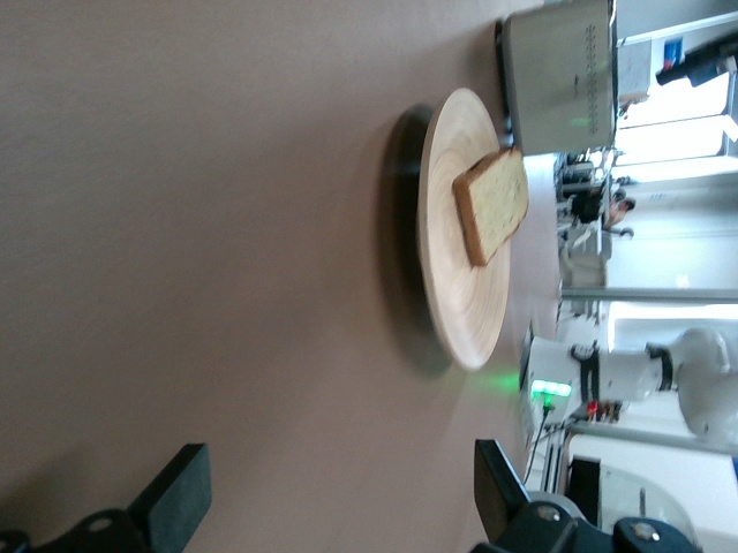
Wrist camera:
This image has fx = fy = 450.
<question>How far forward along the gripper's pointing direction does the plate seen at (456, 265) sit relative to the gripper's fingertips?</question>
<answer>339 mm</answer>
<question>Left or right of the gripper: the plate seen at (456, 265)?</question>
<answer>right</answer>
